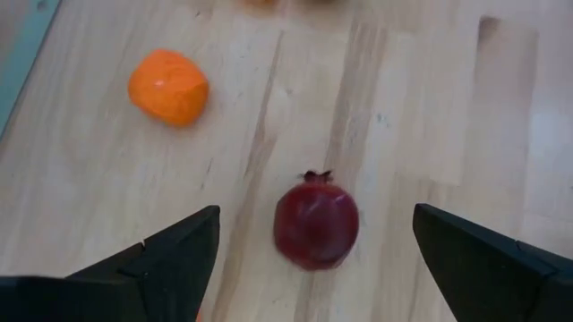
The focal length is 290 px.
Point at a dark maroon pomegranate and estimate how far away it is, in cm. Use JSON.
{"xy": [314, 223], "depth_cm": 13.9}
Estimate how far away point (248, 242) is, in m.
0.173
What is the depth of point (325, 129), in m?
0.189
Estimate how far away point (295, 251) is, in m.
0.139
